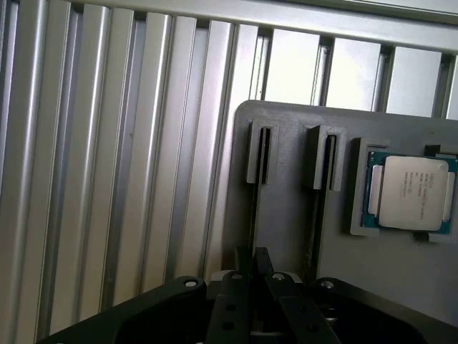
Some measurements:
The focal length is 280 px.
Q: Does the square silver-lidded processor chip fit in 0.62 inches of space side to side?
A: nope
